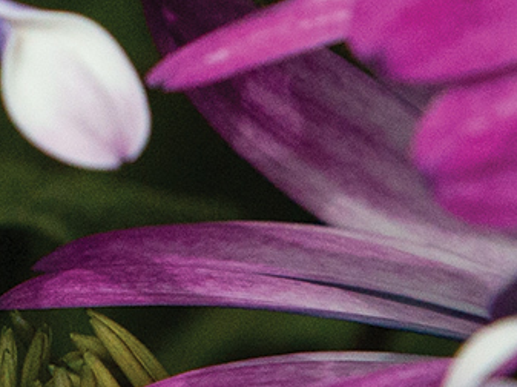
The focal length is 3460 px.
What's the z-distance of the pale lavender petal seen at (x=261, y=274) from the camera in inches?

Approximately 6.0 inches.

Give an estimate of the distance between point (x=385, y=13) and the pale lavender petal seen at (x=261, y=274). Answer in inches.

Close to 0.8 inches.

Please tell me the depth of point (x=29, y=361) as seen from the camera. Answer in inches.

Approximately 6.1 inches.

How far is point (x=29, y=361) to point (x=505, y=172) in inches?

My estimate is 1.1 inches.

How far does point (x=505, y=172) lie from the point of view of this shot in inches?

Close to 5.3 inches.

